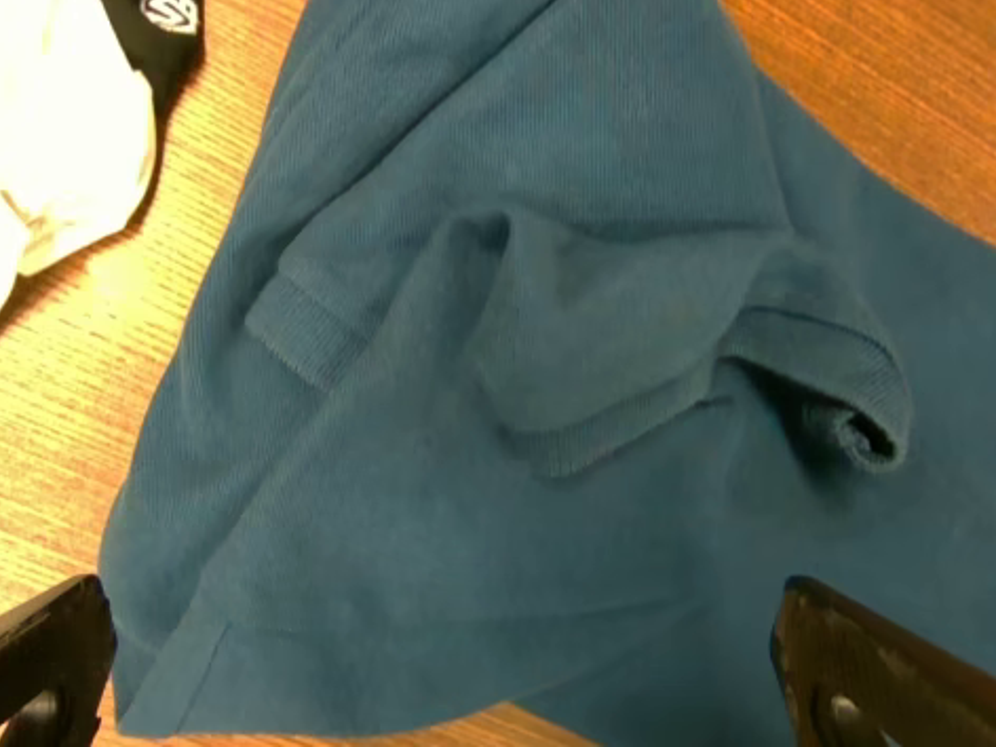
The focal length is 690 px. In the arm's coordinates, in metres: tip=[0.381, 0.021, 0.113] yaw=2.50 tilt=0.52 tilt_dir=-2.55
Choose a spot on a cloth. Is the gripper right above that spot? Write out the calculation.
Cloth: at (604, 370)
Spot straight below the gripper: (379, 497)
Gap right in the picture: about 0.065 m
Gap up in the picture: about 0.037 m
Picture right, in the arm's axes = (cos(yaw), sin(yaw)) = (cos(2.50), sin(2.50)) = (-0.801, 0.598)
Picture up, in the arm's axes = (-sin(yaw), cos(yaw)) = (-0.598, -0.801)
Move = gap right * picture right + gap up * picture up = 0.065 * (-0.801, 0.598) + 0.037 * (-0.598, -0.801) = (-0.074, 0.009) m
New position = tip + move = (0.381, 0.021) + (-0.074, 0.009) = (0.307, 0.030) m
Distance to move = sqrt((-0.074)^2 + 0.009^2) = 0.075 m
Lined up (within 0.02 m)? 0.075 >= 0.02, so no
